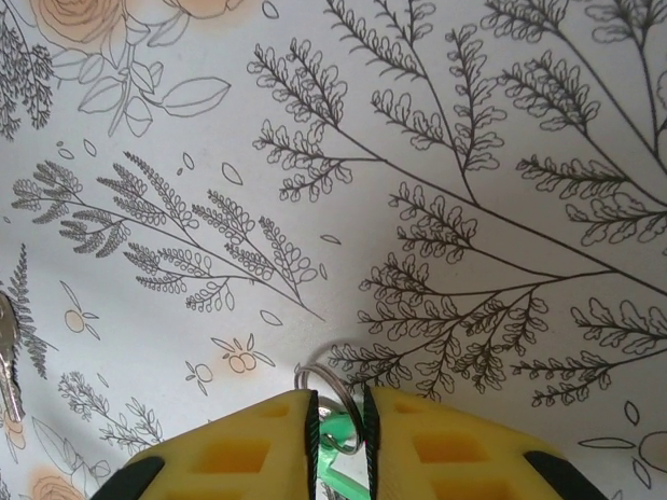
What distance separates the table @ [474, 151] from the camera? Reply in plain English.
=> Roughly 3.1 inches from the viewpoint.
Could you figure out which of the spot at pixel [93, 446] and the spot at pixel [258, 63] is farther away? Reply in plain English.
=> The spot at pixel [93, 446] is farther.
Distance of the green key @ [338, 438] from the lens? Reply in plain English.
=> Its depth is about 4.2 inches.
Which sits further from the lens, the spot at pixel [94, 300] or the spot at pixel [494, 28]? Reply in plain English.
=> The spot at pixel [94, 300].
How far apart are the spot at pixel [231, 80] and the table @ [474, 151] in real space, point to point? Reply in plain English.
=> Roughly 2.2 inches.
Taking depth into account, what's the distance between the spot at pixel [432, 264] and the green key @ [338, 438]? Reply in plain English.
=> Straight line: 2.0 inches.
